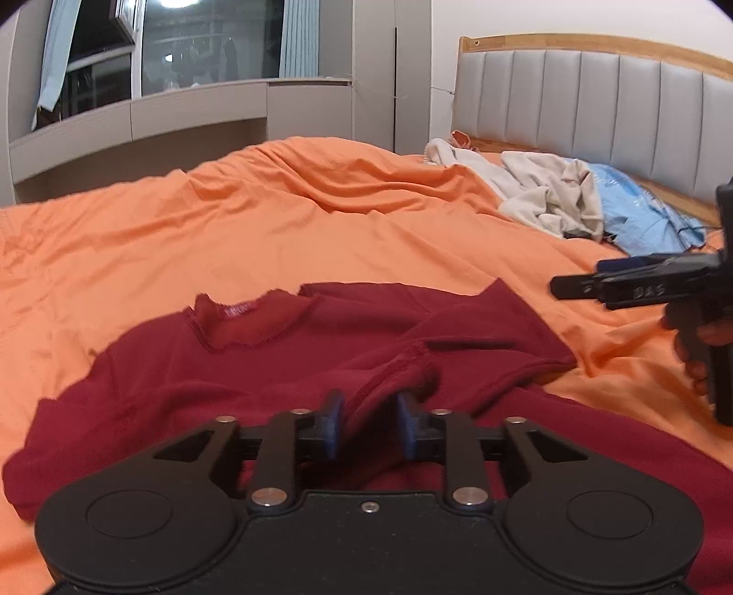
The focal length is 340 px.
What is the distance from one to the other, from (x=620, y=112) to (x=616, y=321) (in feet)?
2.981

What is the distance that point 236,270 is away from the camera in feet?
1.455

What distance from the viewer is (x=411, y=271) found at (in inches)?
18.03

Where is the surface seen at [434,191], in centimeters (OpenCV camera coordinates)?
(14.5, -29.4, 76.7)

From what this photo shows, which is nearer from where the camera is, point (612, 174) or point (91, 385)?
point (91, 385)

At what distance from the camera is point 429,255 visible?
1.601 ft

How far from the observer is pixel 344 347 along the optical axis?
29.5 centimetres

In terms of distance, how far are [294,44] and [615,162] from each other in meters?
1.912

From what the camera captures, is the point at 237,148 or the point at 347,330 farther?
the point at 237,148

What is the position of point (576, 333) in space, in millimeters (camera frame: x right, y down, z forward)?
(218, 20, 322)

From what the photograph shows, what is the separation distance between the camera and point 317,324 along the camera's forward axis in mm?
314

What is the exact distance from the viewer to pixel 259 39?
1.782 metres

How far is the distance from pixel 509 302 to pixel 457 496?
0.327 m

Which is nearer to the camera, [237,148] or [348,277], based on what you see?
[348,277]

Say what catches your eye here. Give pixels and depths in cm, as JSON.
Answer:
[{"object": "grey padded headboard", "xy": [596, 105], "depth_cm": 81.3}, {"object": "orange bedspread", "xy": [275, 220], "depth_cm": 62.1}]

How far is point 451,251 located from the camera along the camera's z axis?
0.482 metres

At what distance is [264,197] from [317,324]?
0.504 m

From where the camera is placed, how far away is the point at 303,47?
1633mm
